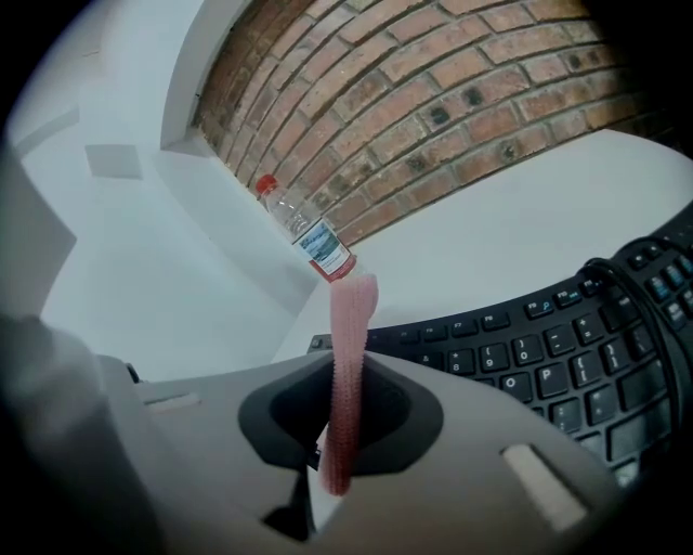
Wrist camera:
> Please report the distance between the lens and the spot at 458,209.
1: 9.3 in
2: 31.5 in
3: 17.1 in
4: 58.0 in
1: 9.3 in
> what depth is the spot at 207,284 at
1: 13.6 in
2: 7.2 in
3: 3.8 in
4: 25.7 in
1: 13.6 in
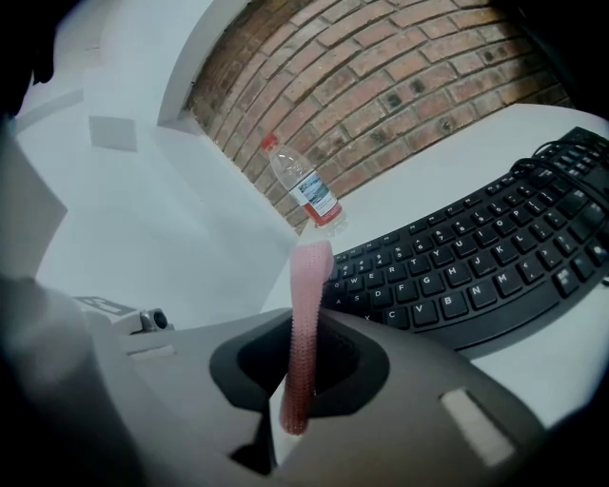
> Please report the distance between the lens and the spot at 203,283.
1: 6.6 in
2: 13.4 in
2: 13.4 in
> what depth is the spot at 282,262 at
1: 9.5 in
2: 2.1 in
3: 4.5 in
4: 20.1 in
4: 20.1 in
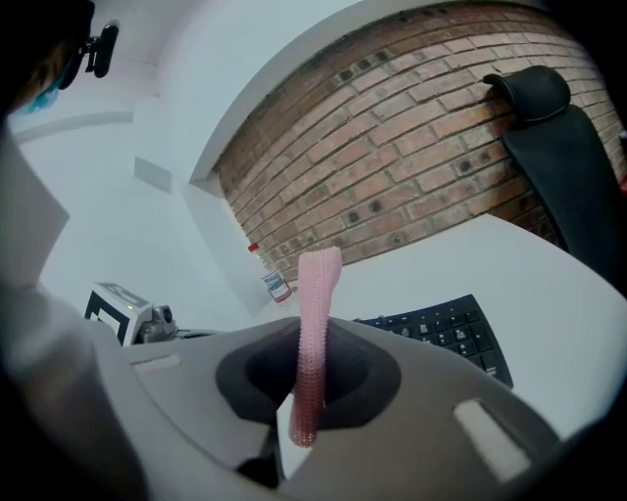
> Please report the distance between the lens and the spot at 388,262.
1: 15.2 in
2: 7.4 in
1: 15.2 in
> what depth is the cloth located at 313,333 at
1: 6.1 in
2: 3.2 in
2: 3.2 in
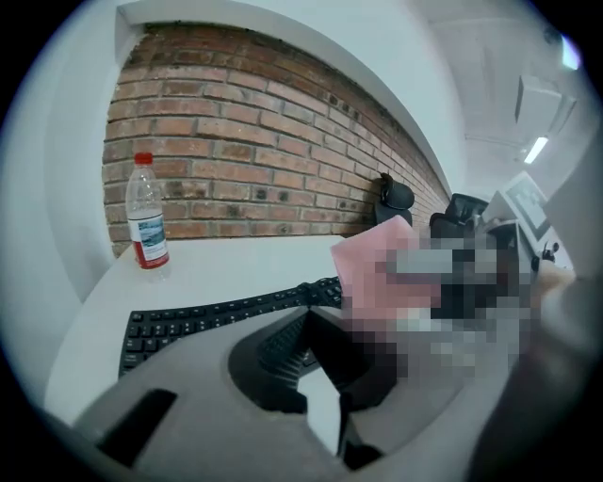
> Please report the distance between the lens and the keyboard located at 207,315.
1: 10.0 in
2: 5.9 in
2: 5.9 in
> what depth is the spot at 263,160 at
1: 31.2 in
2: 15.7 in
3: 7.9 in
2: 15.7 in
